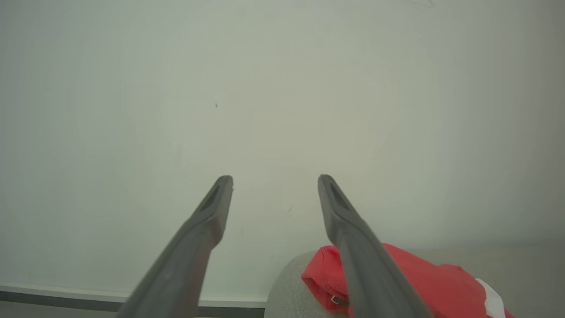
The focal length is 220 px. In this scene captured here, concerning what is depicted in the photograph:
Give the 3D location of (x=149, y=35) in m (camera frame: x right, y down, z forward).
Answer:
(-0.262, -0.279, 0.406)

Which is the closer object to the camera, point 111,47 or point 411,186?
point 111,47

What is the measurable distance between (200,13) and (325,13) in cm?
24.4

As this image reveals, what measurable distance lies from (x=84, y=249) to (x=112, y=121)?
341 millimetres

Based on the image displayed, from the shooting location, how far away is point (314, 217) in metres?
0.533

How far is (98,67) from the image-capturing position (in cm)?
41.4

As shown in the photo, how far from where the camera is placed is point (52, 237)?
502 mm

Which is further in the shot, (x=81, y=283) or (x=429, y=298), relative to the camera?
(x=81, y=283)

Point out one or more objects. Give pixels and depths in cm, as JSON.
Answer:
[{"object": "seat", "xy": [287, 291], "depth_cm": 34.1}]

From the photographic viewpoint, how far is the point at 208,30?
411 mm

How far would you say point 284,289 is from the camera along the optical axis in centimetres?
34.8

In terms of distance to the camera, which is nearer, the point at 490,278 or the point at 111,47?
the point at 490,278

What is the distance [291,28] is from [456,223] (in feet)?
2.099

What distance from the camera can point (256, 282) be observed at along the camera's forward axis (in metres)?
0.572

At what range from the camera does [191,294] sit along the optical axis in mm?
64

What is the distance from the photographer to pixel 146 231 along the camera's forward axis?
514mm

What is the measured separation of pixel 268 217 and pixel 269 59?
352mm

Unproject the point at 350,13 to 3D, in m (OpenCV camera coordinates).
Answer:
(0.136, -0.326, 0.416)
